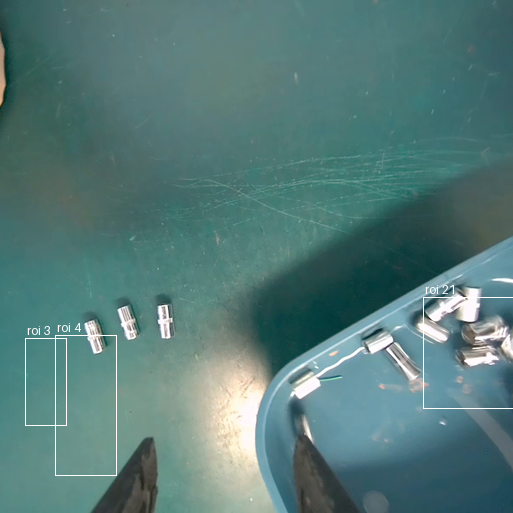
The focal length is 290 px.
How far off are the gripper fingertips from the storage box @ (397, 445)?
0.200 m
